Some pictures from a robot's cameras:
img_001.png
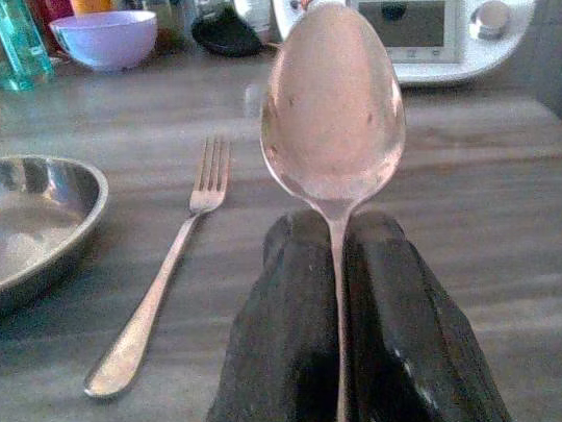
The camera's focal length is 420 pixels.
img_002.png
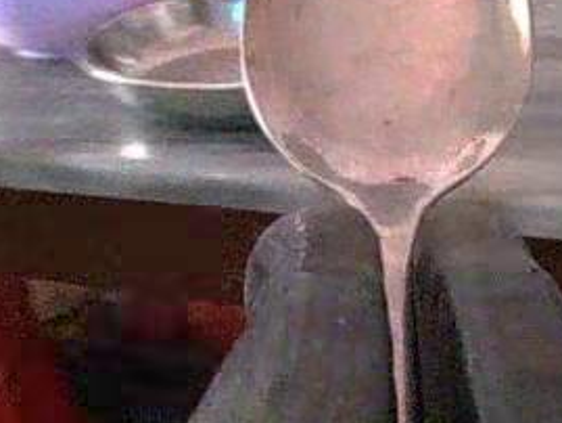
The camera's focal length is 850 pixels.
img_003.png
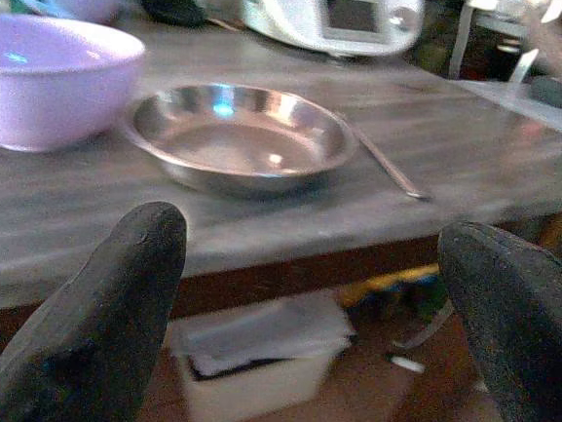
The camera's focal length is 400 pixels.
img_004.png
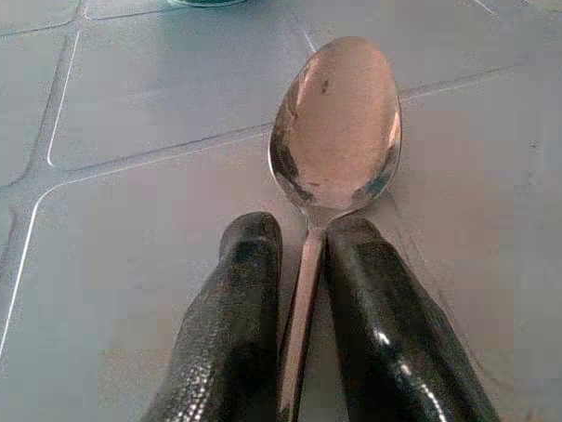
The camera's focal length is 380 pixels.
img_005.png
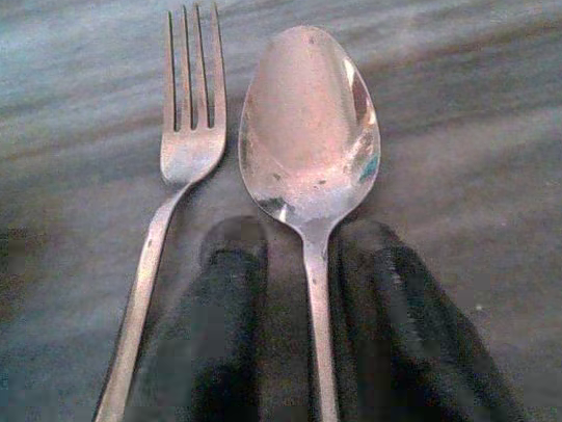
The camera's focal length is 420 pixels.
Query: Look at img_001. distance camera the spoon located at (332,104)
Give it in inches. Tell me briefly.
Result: Somewhere near 4.6 inches.
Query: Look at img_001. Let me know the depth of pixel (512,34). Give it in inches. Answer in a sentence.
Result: I'd say 16.3 inches.
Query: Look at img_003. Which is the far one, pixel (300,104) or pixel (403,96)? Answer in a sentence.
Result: Pixel (403,96) is the farther one.
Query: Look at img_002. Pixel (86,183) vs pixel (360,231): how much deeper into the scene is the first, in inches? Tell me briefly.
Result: Approximately 10.8 inches.
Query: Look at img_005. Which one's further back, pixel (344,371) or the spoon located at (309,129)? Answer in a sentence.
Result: My answer is the spoon located at (309,129).
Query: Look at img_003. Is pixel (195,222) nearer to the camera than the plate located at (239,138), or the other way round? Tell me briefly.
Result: Pixel (195,222).
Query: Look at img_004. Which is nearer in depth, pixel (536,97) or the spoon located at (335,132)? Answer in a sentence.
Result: The spoon located at (335,132) is the nearer one.
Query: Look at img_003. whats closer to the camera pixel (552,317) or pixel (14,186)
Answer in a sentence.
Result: Pixel (552,317) is closer.
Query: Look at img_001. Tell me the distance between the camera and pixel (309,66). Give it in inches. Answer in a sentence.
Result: Pixel (309,66) sits about 4.8 inches away.
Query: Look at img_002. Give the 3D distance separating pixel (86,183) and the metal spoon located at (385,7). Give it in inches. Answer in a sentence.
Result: That's roughly 11.2 inches.
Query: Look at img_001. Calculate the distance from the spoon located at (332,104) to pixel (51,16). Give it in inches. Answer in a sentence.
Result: It comes to 26.7 inches.
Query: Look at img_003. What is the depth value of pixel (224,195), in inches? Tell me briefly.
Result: Roughly 9.9 inches from the viewpoint.
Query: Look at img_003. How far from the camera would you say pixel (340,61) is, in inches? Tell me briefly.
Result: About 23.8 inches.
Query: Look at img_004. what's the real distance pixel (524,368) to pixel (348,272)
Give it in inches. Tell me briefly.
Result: Just about 1.9 inches.
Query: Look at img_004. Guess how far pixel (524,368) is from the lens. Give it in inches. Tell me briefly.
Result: Close to 3.4 inches.
